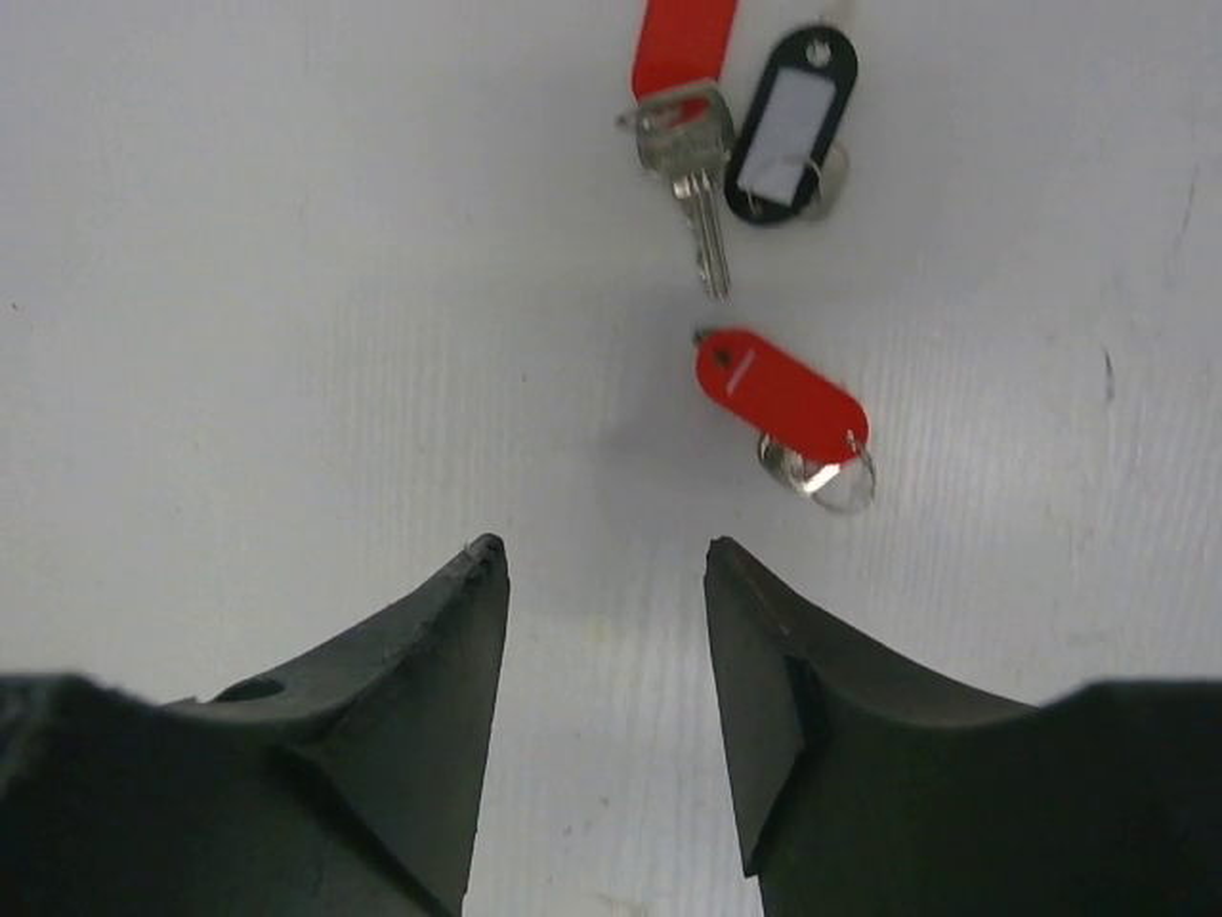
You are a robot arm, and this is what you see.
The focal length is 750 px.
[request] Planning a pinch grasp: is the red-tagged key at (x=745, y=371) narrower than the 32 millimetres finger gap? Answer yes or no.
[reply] Yes
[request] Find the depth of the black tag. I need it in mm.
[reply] 179 millimetres
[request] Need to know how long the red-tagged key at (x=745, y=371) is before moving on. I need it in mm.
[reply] 49 millimetres
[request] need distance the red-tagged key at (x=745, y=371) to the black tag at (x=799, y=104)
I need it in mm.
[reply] 65 millimetres
